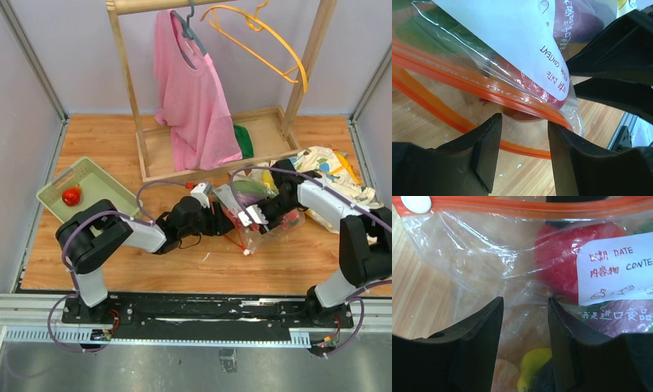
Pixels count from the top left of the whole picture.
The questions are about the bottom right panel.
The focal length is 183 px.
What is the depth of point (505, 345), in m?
0.190
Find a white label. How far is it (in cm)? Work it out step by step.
Pixel: (633, 267)
Opposite edges: (629, 235), (633, 299)
Size in the image = √((633 − 629)² + (299 − 235)²) = 64 px
True size ≈ 4.4 cm
Distance from the camera = focal length × true size / size in the image = 183 × 4.4 / 64 = 12.6 cm
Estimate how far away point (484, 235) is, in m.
0.166
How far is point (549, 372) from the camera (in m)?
0.148
